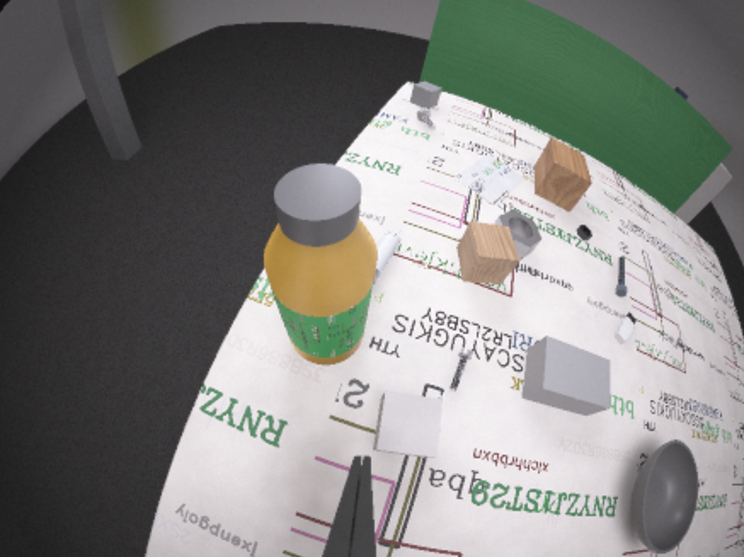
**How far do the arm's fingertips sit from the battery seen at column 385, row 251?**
150 millimetres

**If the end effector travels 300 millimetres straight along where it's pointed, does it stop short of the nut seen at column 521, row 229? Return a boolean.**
false

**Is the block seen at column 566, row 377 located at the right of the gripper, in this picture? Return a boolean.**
true

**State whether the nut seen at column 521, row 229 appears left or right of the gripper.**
right

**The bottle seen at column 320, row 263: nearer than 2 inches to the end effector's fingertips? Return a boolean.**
false

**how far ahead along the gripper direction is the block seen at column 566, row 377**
75 millimetres

